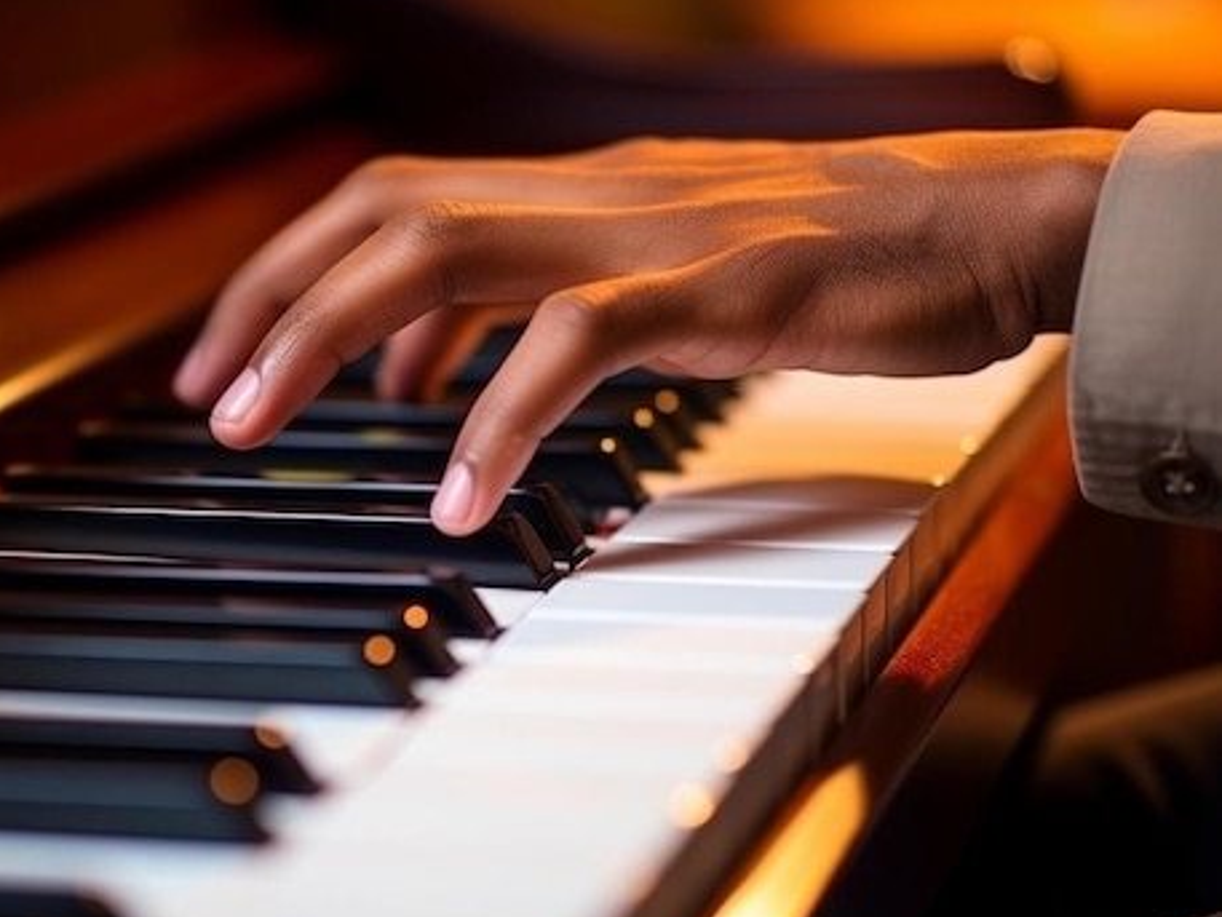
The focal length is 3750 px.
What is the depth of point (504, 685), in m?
0.503
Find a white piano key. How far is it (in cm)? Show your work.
Location: (707, 600)
Edges: (546, 597), (859, 605)
Size in pixels = √((859 − 546)² + (605 − 597)²) = 313 px
Physical size ≈ 4.5 cm
Depth = focal length × physical size / size in pixels = 3750 × 4.5 / 313 = 53.9 cm
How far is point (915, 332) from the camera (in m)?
0.577
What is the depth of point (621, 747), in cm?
48.4
